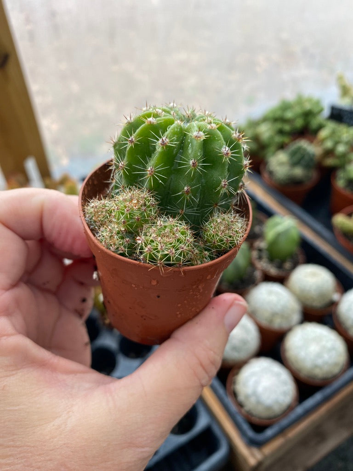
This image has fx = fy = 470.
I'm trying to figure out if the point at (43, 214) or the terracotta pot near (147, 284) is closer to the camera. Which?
The terracotta pot near (147, 284)

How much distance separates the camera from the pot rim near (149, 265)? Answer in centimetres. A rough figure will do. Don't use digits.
Fifteen centimetres

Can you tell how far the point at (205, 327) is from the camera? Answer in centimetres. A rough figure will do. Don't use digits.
Eighteen centimetres

